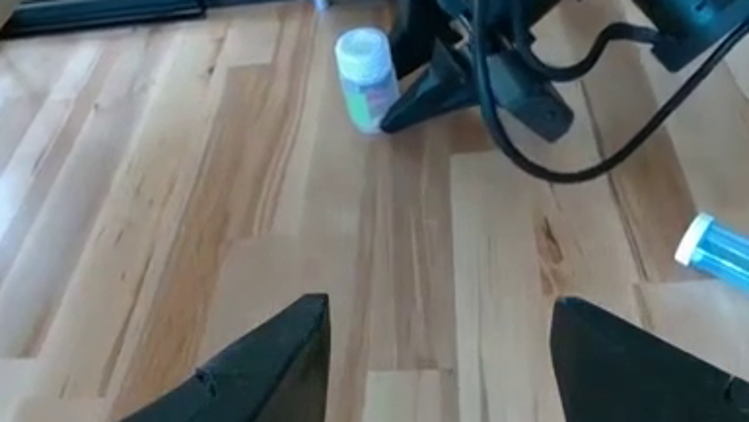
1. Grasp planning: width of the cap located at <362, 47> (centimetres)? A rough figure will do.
In reality, the cap located at <362, 47> is 3 cm wide.
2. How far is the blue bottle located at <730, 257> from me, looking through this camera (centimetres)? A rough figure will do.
The z-distance from the camera to the blue bottle located at <730, 257> is 29 cm.
